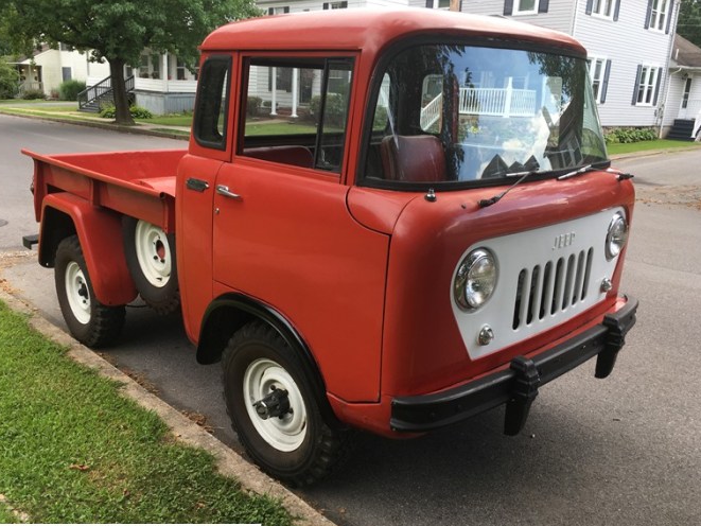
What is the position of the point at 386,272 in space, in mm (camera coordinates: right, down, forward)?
(137, 34, 2449)

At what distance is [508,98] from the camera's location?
118 inches

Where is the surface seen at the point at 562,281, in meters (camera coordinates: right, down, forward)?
(1.02, 0.09, 3.10)

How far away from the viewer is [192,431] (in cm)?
341

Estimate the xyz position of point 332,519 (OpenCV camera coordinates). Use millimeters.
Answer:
(-83, 1183, 2985)

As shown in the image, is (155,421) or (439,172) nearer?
(439,172)

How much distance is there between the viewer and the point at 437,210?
2.43 metres

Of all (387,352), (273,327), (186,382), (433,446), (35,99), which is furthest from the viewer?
(35,99)

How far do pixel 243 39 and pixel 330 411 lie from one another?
1.83 metres

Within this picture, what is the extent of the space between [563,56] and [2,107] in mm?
38810

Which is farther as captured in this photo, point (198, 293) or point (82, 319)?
point (82, 319)

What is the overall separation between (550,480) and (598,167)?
1.68 meters

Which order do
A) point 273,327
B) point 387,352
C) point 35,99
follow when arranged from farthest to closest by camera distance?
point 35,99 > point 273,327 > point 387,352

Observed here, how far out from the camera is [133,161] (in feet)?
18.3

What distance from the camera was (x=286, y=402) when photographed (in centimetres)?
313

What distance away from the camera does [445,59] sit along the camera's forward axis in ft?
8.83

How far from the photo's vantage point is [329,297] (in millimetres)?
2691

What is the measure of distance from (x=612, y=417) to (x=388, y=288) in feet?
7.60

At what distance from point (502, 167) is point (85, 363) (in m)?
2.95

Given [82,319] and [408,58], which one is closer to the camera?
[408,58]

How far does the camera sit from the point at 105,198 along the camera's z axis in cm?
431

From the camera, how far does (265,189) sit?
2.95m

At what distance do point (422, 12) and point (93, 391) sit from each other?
2.82 meters
